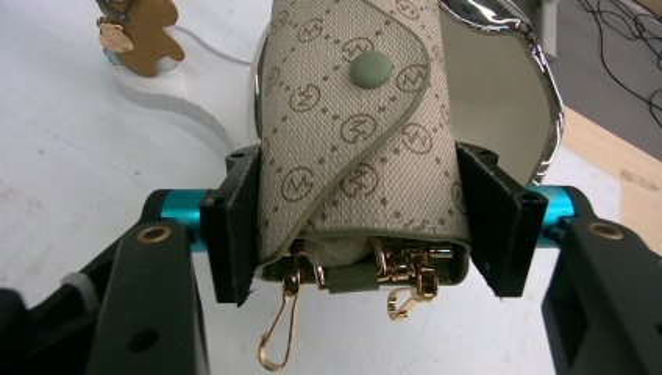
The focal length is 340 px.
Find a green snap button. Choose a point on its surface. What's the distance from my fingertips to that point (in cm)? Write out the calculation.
Where the fingertips would meet: at (357, 207), depth ≈ 11.2 cm
Green snap button: at (370, 69), depth ≈ 9.3 cm
Ahead = object depth − fingertip depth = 9.3 − 11.2 = -1.9 cm
Right of the fingertips ≈ 0.2 cm
Down from the fingertips ≈ -3.9 cm
Total distance = √(ahead² + right² + down²) = √((-1.9)² + 0.2² + (-3.9)²) = 4.3 cm
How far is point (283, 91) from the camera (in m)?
0.101
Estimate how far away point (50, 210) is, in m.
0.169
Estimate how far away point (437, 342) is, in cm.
18.7
